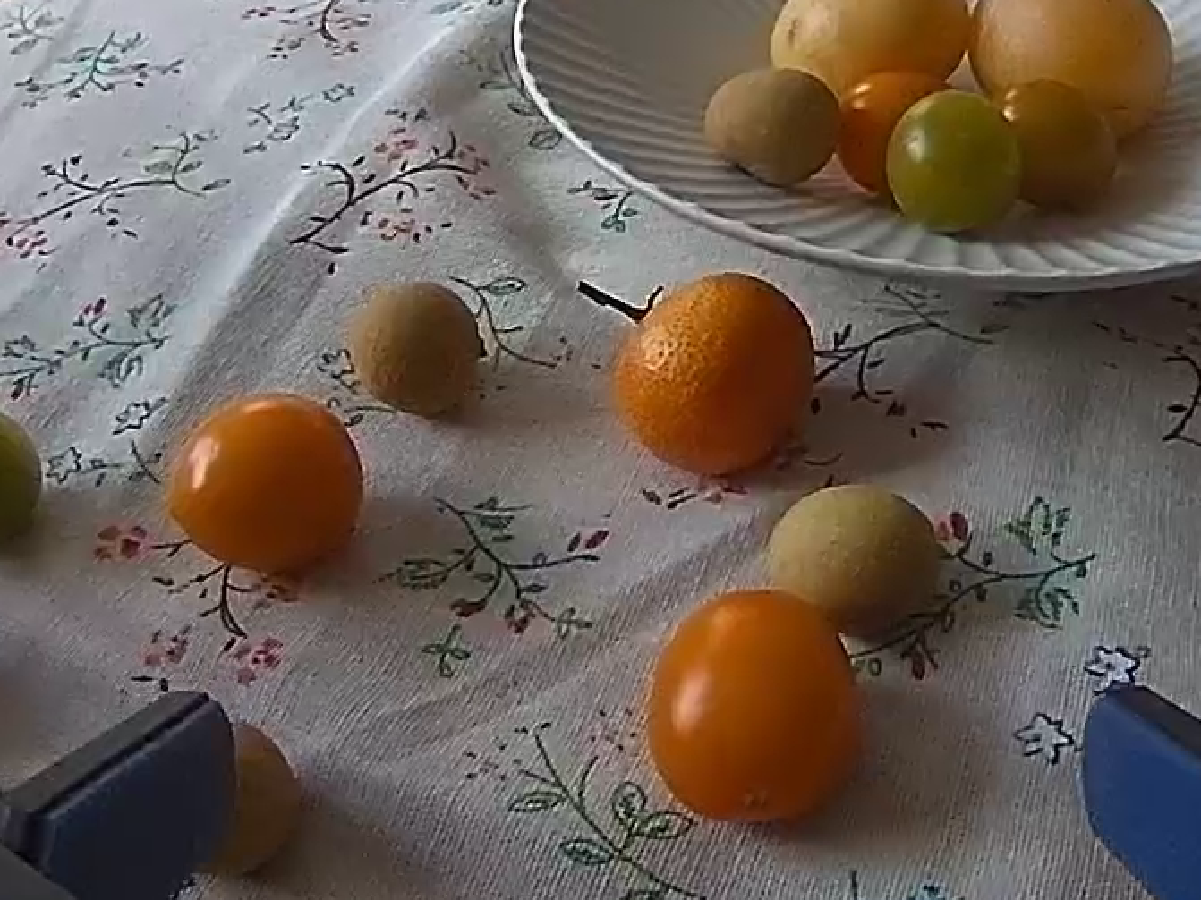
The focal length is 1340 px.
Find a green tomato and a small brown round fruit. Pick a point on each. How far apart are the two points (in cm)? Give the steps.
Green tomato: at (953, 149), depth ≈ 26.0 cm
Small brown round fruit: at (416, 335), depth ≈ 25.7 cm
Gap in the image plane ≈ 11.3 cm
Depth gap = 26.0 - 25.7 = 0.3 cm
Total distance = √(gap in the image plane² + depth gap²) = √(11.3² + 0.3²) = 11.3 cm
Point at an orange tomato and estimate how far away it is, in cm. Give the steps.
Position in the image: (754, 698)
Opposite edges: (753, 591), (753, 822)
Size in the image = 822 - 591 = 231 px
Real size ≈ 3.4 cm
Depth = focal length × real size / size in the image = 1340 × 3.4 / 231 = 19.7 cm
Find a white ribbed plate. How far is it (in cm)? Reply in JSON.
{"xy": [654, 4], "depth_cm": 33.8}
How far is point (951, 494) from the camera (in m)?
0.24
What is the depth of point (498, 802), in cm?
19.9
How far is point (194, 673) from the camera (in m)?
0.22
